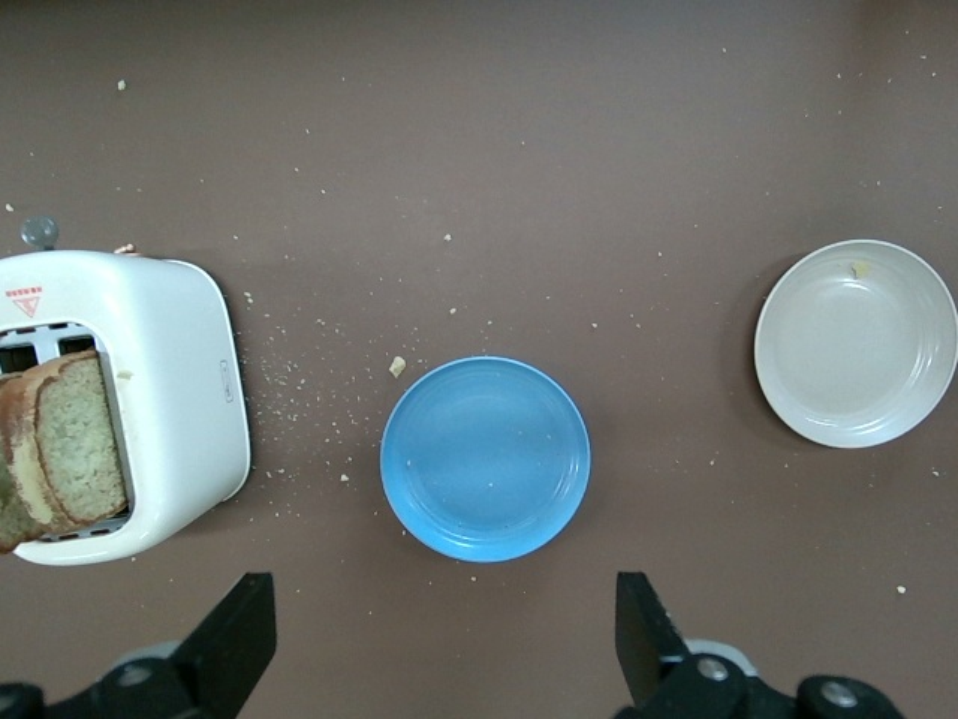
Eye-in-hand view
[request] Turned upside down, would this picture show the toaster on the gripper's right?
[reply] Yes
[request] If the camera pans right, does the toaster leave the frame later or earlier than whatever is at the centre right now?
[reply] Earlier
